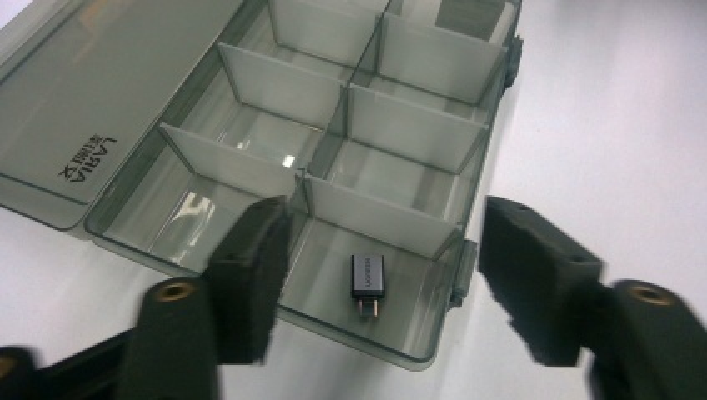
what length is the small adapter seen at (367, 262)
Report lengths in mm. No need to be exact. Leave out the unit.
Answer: 26
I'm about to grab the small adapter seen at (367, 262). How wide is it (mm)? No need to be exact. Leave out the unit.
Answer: 14
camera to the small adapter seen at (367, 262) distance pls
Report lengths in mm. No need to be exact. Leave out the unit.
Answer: 162
